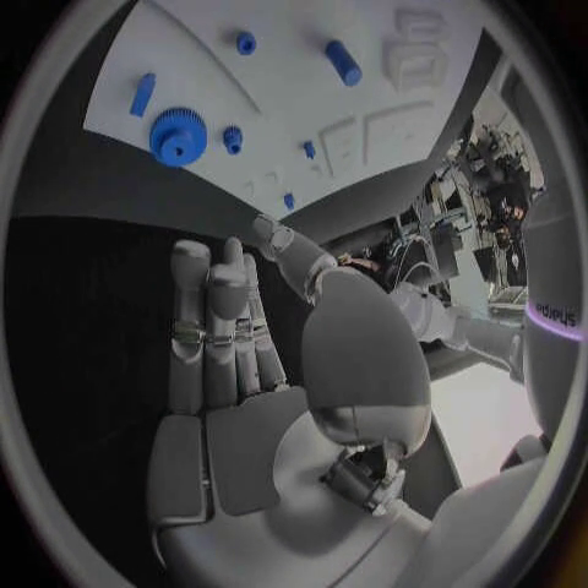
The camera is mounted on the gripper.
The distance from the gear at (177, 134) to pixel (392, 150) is 31.9 cm.
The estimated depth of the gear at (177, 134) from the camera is 10.5 cm.
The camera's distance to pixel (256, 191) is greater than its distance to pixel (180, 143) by 15.5 cm.
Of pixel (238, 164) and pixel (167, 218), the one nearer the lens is pixel (238, 164).
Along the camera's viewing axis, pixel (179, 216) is 25.3 cm out.
